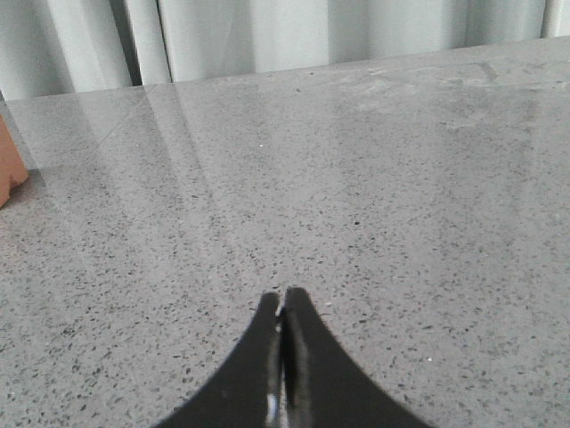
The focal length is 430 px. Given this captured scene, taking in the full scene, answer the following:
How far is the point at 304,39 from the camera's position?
0.616 metres

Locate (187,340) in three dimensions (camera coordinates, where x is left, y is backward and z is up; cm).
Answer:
(4.9, -21.3, -6.6)

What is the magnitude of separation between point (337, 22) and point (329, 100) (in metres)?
0.167

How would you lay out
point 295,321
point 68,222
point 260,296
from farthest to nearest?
point 68,222 → point 260,296 → point 295,321

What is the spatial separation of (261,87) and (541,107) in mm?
330

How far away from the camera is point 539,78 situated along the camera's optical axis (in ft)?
1.550

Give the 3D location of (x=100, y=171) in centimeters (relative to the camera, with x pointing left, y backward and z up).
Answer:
(17.5, -40.8, 3.1)

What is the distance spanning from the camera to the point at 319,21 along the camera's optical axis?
0.600m

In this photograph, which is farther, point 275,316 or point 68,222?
point 68,222

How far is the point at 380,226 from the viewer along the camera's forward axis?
27.5 centimetres

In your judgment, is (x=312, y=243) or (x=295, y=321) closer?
(x=295, y=321)

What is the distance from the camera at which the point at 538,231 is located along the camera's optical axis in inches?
9.91

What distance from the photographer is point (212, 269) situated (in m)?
0.259

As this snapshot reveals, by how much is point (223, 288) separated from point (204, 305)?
0.015 meters

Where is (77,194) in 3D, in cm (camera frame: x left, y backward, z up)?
(17.8, -37.1, 0.8)

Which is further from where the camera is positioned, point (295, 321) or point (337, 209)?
point (337, 209)

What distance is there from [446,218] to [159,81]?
19.90 inches

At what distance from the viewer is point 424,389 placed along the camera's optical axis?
17.6 cm

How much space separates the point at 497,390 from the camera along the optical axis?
17.1cm

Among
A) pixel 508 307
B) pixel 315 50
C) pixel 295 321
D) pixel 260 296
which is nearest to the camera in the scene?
pixel 295 321

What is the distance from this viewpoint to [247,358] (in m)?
0.081

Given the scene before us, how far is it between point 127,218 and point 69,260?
5.2 cm

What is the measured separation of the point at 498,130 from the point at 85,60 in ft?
1.845
